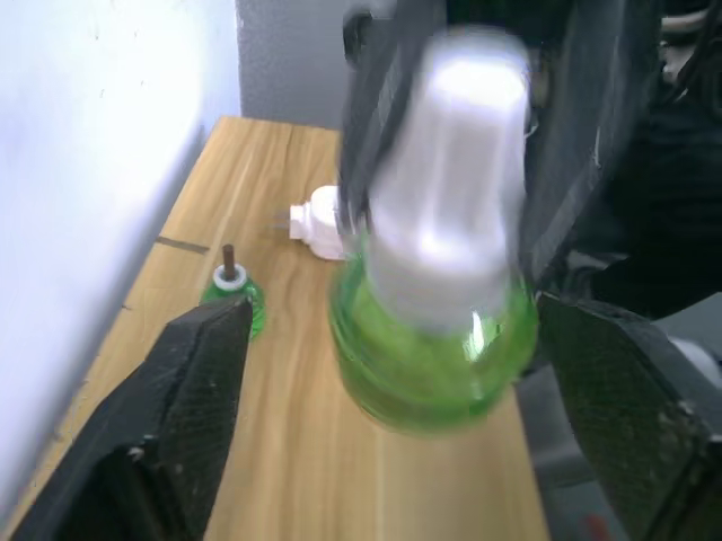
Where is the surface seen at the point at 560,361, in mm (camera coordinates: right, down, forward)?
(41, 19, 89)

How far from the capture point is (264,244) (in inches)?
14.77

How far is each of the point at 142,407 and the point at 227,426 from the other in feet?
0.073

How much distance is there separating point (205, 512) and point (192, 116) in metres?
0.496

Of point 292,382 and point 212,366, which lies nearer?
point 212,366

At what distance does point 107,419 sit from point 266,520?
0.225 m

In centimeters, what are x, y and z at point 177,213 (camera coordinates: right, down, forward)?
(-15.5, -4.8, 38.6)

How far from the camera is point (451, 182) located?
70 mm

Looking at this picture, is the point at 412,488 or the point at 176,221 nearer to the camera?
the point at 412,488

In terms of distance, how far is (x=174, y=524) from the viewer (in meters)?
0.063

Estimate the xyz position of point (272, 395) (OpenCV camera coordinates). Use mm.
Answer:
(-56, 84, 297)

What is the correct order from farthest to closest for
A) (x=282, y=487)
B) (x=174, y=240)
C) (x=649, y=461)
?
(x=174, y=240), (x=282, y=487), (x=649, y=461)

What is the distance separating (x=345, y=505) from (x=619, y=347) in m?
0.233

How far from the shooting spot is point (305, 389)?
0.304 metres

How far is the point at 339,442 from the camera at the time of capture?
0.937ft

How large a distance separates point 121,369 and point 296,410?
0.368ft

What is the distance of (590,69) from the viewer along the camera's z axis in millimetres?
79

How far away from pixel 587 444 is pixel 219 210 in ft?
1.191

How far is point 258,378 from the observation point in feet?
0.992

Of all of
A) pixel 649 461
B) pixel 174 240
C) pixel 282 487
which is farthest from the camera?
pixel 174 240

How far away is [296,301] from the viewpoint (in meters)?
0.345

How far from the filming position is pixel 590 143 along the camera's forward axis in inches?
3.01

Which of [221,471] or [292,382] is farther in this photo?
[292,382]
